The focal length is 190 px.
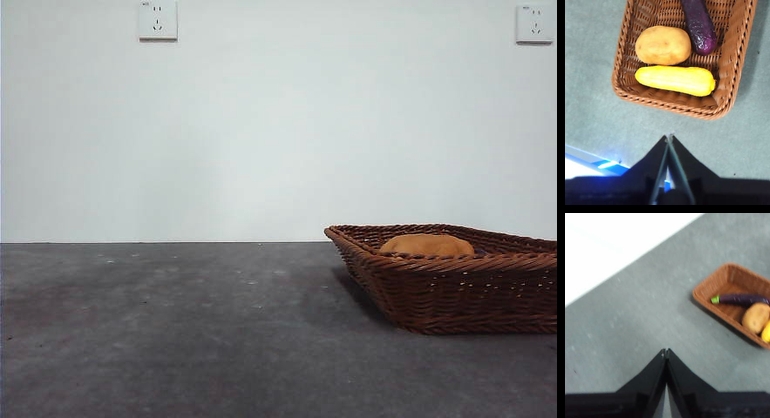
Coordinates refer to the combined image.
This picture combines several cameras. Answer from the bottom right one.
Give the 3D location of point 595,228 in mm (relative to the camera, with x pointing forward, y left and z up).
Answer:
(685, 253, 308)

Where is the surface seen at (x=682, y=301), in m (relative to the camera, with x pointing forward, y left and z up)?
(0.691, -0.054, 0.050)

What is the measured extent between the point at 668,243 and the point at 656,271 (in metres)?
0.186

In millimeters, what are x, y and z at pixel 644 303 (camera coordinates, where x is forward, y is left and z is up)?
(718, 85, 44)

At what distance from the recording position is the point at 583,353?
630 mm

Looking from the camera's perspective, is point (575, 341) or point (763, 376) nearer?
point (763, 376)

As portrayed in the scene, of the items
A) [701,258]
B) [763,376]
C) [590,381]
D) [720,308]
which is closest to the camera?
[763,376]

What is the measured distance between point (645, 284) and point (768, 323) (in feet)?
1.499

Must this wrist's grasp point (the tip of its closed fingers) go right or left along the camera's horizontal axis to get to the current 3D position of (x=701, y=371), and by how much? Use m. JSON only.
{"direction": "right", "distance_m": 0.094}

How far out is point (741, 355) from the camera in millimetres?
541

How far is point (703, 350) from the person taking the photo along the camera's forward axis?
0.567 metres

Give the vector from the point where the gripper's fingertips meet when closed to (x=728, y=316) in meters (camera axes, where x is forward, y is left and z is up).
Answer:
(0.421, -0.174, 0.023)

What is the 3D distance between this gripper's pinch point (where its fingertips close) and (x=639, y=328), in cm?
52.9

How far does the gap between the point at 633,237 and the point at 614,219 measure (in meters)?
0.113

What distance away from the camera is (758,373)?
50.6 centimetres

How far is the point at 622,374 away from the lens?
22.28 inches

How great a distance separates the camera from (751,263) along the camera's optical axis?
2.437 feet

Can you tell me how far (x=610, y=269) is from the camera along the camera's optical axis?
821 mm

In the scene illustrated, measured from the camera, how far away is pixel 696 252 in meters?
0.836

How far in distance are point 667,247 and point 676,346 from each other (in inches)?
19.91

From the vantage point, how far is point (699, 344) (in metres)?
0.580

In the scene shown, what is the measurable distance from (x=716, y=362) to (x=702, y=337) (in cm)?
8.7

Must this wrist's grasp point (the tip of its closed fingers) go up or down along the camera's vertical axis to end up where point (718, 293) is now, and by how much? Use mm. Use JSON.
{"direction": "up", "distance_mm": 104}

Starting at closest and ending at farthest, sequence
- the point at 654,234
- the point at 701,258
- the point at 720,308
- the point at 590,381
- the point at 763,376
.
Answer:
the point at 763,376 < the point at 590,381 < the point at 720,308 < the point at 701,258 < the point at 654,234

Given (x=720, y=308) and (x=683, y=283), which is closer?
(x=720, y=308)

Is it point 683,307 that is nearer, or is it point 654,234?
point 683,307

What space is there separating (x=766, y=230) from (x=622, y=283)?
65.6 cm
